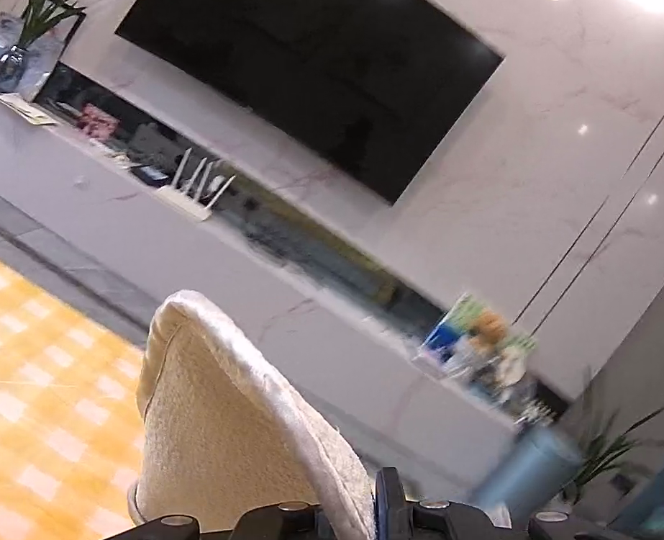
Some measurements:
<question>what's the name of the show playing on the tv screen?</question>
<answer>nothing is playing, the tv screen is dark.</answer>
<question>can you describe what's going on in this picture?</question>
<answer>it's a tilted view of a living room with a tv mounted on a pale marble-look wall above a long ledge holding a router and various small items. in front there's a checkered cloth surface, and a cream piece of fabric is held up close to the camera. some green plants are visible near the edges.</answer>
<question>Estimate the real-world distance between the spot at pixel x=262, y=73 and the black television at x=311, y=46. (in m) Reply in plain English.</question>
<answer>0.18 metres or so.</answer>
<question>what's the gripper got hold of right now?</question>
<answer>a cream-colored piece of cloth</answer>
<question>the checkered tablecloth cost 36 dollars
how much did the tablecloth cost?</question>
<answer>36 dollars</answer>
